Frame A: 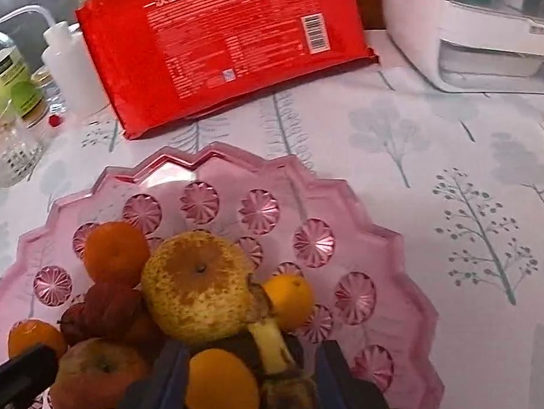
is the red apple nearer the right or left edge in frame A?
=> left
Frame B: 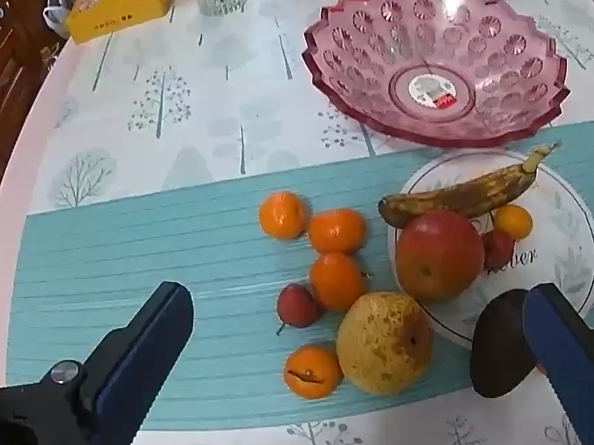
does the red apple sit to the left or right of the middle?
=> right
